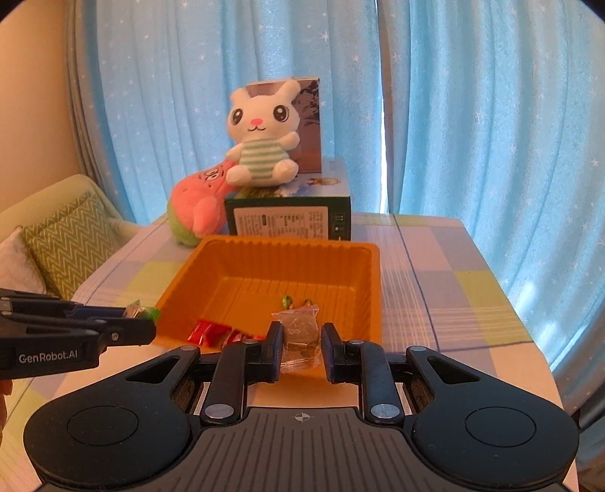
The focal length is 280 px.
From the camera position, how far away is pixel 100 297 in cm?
43.1

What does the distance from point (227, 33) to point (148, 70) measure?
38.7 cm

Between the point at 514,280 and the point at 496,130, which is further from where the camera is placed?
the point at 514,280

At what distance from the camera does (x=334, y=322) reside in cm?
36.9

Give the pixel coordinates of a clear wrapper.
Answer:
(300, 331)

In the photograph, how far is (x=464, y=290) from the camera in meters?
0.41

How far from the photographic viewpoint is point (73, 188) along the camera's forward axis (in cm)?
96.7

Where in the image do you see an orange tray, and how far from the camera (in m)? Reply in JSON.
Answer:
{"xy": [212, 265], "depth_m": 0.431}

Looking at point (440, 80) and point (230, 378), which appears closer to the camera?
point (230, 378)

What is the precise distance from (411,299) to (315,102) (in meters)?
0.37

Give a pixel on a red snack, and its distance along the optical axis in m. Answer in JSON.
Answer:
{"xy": [206, 330], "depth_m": 0.333}

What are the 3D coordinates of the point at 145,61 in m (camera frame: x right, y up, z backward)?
(-0.583, 0.742, -0.728)

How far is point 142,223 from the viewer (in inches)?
49.07

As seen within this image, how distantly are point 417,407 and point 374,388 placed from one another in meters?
0.02

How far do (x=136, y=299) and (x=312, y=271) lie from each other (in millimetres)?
310

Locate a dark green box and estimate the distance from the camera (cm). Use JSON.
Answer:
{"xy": [289, 218], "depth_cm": 44.0}

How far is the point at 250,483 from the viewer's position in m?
0.04

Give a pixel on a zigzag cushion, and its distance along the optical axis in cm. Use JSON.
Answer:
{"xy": [64, 242], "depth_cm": 83.1}

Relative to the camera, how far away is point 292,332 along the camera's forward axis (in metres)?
0.14

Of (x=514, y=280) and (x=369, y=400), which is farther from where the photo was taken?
(x=514, y=280)

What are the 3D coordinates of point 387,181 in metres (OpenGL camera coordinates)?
(0.201, 0.191, -0.639)

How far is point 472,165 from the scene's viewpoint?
0.56 metres
